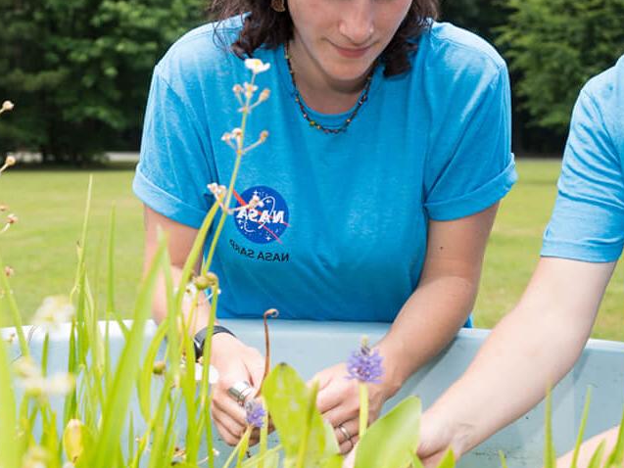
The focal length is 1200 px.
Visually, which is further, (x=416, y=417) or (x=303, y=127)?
(x=303, y=127)

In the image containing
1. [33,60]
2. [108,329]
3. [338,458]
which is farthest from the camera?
[33,60]

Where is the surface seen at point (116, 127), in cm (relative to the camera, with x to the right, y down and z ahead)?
(-321, -173, 1969)

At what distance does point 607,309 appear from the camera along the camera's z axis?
5555mm

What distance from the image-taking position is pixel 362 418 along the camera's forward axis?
0.79 metres

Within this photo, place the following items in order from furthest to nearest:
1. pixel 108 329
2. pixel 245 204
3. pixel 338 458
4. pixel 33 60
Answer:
1. pixel 33 60
2. pixel 245 204
3. pixel 108 329
4. pixel 338 458

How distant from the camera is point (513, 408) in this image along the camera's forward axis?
1.27 m

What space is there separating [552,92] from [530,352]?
613 inches

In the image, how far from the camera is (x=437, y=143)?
171 centimetres

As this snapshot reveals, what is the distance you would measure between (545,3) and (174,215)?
1550 centimetres

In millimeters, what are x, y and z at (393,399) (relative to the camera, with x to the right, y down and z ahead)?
(114, 234, 1679)

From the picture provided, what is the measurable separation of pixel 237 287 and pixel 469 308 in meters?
0.37

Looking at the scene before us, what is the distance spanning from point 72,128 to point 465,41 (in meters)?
18.7

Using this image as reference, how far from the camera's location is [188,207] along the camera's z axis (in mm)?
1680

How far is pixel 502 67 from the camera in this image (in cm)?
175

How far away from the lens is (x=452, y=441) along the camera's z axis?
119 cm

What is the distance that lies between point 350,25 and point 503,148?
402 mm

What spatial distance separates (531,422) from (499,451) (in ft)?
0.20

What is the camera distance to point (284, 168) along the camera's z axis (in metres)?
1.74

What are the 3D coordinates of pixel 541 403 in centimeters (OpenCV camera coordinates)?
(28, 21, 148)

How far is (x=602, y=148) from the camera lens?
1517 mm
